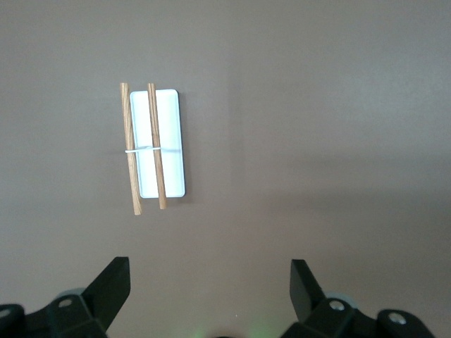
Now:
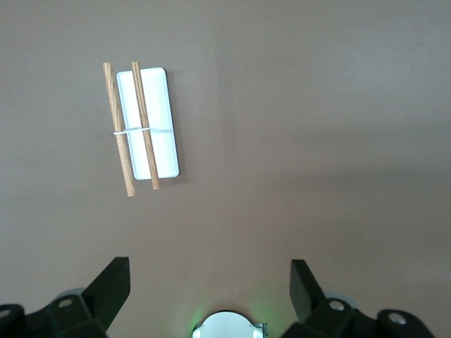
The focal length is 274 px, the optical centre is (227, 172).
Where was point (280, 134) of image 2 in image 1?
[287, 159]
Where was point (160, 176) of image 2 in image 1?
[167, 196]
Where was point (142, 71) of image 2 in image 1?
[157, 92]
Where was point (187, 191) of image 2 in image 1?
[192, 211]
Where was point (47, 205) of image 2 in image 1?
[49, 219]
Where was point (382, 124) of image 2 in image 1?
[388, 155]
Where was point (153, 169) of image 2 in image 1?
[161, 189]
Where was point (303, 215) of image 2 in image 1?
[307, 241]
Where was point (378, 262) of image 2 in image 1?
[381, 292]
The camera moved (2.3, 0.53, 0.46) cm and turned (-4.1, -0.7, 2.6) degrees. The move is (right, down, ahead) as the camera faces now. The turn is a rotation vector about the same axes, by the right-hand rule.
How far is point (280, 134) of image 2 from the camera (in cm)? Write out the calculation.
Match in image 1: (287, 159)
Lens distortion: small
Corrected for the turn = (287, 159) rotated by (4.1, 0.7, -2.6) degrees = (290, 136)
Parallax in x = 290 - 280 = 10 px
Pixels from centre = 290 - 227 = 63 px
Depth = (focal length * move right - pixels from centre * move ahead) / parallax = (274 * 2.3 - 63 * 0.46) / 10 = (630.2 - 28.98) / 10 = 601.22 / 10 = 60.1 cm
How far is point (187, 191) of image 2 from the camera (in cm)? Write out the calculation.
Match in image 1: (192, 211)
Lens distortion: small
Corrected for the turn = (192, 211) rotated by (4.1, 0.7, -2.6) degrees = (197, 193)
Parallax in x = 197 - 187 = 10 px
Pixels from centre = 197 - 227 = -30 px
Depth = (focal length * move right - pixels from centre * move ahead) / parallax = (274 * 2.3 - (-30) * 0.46) / 10 = (630.2 - (-13.8)) / 10 = 644 / 10 = 64.4 cm
